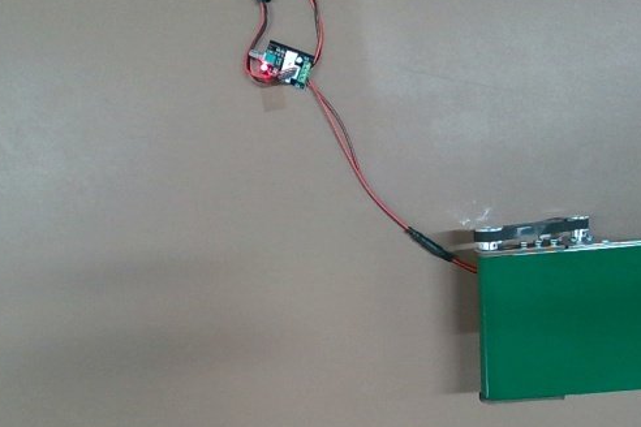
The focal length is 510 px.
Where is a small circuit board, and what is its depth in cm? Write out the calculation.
Position in the image: (288, 64)
Edge pixels: (261, 56), (309, 73)
Span in the image = √((309 − 261)² + (73 − 56)²) = 51 px
True span ≈ 5.2 cm
Depth = focal length × true span ÷ span in the image = 510 × 5.2 ÷ 51 = 52.0 cm
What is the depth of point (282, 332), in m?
0.58
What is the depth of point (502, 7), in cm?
50.8
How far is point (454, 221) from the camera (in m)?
0.55
